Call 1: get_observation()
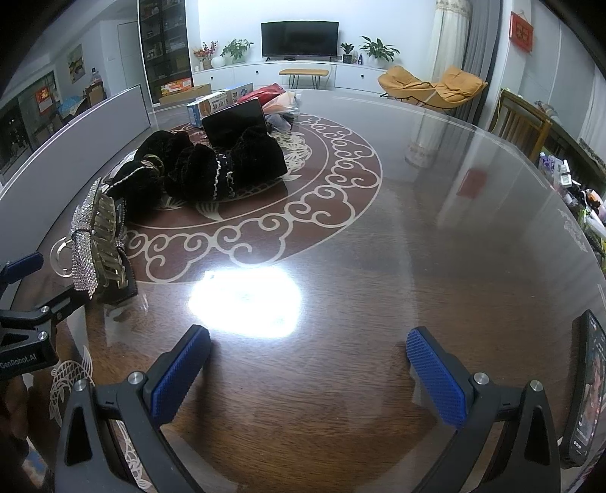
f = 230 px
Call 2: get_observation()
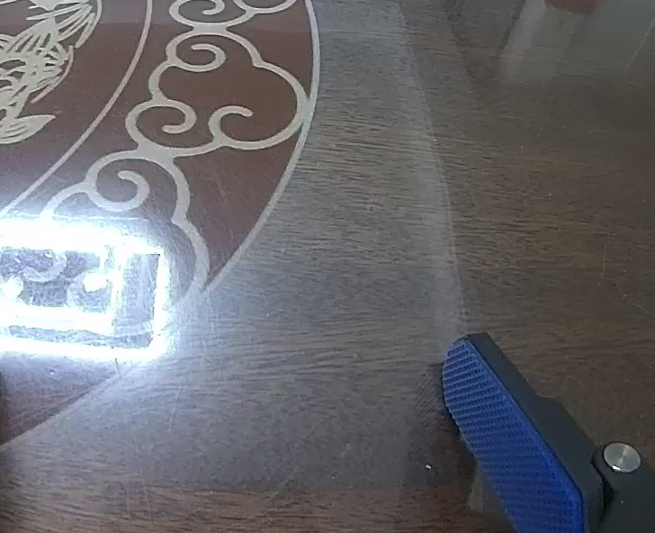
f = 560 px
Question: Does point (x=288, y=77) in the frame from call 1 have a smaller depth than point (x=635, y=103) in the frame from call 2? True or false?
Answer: False

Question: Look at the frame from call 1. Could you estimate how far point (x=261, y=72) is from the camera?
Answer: About 208.6 centimeters

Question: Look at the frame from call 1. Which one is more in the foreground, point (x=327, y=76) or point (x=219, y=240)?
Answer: Point (x=219, y=240)

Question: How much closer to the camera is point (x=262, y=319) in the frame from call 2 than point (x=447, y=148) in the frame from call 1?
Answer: 16.0 centimeters

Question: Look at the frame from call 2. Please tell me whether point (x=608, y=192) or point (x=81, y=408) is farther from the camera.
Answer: Point (x=608, y=192)

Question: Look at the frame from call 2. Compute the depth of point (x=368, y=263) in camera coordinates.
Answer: About 14.5 centimeters

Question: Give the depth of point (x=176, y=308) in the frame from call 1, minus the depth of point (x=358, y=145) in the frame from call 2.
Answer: -3.0 centimeters

